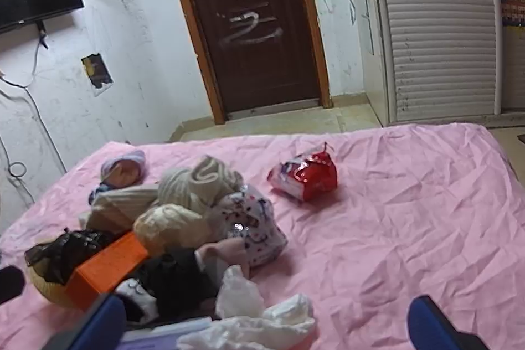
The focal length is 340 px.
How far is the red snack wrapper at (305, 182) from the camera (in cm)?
30.3
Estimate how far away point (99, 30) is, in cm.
156.7
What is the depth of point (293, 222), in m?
0.273
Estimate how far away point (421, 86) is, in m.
1.695
